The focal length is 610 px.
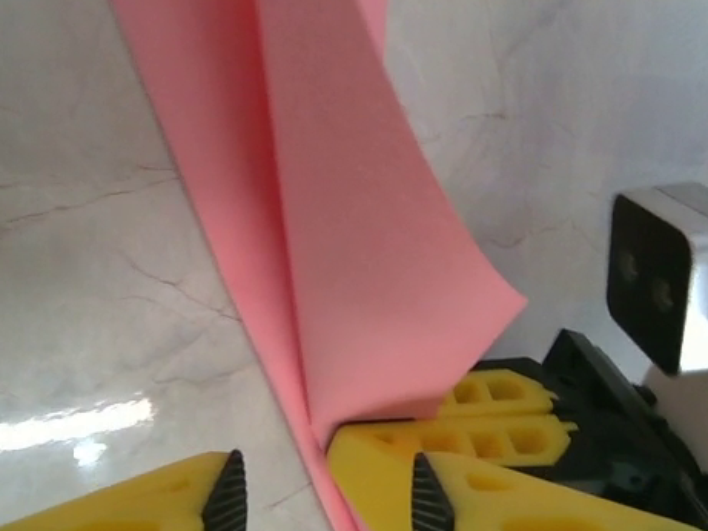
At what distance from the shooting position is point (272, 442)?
0.543ft

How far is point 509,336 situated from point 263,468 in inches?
5.14

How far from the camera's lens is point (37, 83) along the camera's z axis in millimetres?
98

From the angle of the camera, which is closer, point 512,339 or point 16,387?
point 16,387

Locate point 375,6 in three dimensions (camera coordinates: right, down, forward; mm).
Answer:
(5, -65, 150)

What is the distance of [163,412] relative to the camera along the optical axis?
0.135m

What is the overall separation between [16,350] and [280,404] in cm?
7.3

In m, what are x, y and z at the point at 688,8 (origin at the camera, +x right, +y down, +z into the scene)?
(0.170, -0.131, 0.310)

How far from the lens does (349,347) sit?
0.149 metres

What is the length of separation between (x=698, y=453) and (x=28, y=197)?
17.7 centimetres

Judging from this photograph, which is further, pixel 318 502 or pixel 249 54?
pixel 318 502

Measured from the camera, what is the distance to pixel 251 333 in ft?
0.487

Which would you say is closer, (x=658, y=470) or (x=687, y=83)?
(x=658, y=470)

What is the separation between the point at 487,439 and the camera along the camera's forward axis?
0.542 ft

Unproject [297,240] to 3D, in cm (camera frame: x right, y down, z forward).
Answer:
(-1.2, -0.6, 13.0)

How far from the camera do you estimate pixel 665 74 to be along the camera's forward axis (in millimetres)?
311

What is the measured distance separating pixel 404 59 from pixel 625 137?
0.570 feet

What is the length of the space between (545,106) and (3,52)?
18.9cm

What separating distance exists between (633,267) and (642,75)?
0.161 metres

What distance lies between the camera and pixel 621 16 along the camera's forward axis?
0.839 ft

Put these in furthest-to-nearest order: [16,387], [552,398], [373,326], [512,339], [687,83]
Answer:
[687,83] > [512,339] > [552,398] > [373,326] > [16,387]

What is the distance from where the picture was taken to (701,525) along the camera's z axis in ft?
0.503

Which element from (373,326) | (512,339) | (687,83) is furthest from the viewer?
(687,83)
